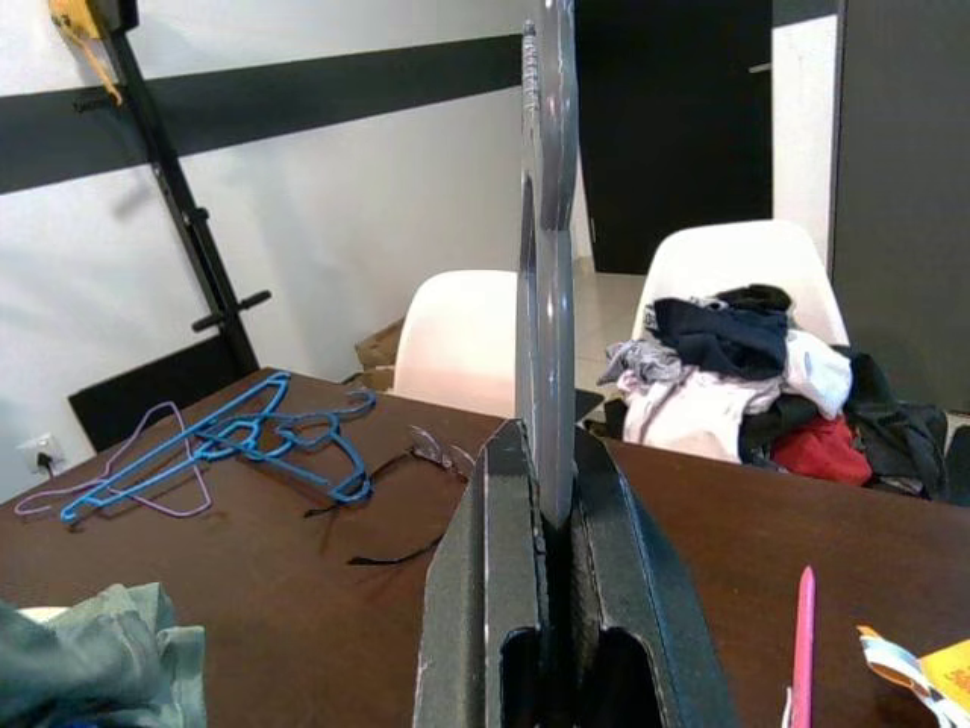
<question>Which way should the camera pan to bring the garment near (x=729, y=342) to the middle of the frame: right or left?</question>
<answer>right</answer>
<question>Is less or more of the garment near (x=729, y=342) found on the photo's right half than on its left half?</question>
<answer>more</answer>
